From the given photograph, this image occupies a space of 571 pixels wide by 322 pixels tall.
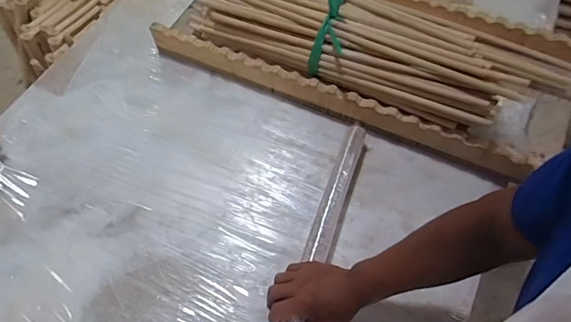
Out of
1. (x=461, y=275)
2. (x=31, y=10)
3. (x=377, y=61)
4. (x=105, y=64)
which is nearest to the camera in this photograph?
(x=461, y=275)

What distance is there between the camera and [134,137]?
0.887 m

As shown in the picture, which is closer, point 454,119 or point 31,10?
point 454,119

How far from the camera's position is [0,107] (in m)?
2.003

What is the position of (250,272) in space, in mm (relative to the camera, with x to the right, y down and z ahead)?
(-60, 189, 740)

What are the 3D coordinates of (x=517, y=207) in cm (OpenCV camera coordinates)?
(23.0, 4.6, 43.1)

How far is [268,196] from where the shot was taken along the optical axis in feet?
2.671

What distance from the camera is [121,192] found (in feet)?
2.693

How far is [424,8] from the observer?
95.5 cm

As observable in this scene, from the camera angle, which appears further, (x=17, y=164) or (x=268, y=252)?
(x=17, y=164)

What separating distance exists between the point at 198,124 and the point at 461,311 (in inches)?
23.32

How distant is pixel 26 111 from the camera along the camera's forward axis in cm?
93.7

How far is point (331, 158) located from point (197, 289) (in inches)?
13.72

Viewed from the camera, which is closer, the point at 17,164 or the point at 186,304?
the point at 186,304

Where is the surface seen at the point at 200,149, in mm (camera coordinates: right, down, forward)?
(-168, -23, 864)

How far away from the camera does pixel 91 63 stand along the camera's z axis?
100.3 cm

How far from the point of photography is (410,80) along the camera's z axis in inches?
30.77

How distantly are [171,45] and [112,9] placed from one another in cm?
24.4

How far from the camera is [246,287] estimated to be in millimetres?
728

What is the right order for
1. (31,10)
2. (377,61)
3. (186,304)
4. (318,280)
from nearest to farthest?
(318,280)
(186,304)
(377,61)
(31,10)

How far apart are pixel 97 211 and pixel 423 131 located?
625mm

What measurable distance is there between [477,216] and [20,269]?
737mm

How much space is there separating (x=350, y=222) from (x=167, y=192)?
34.5cm
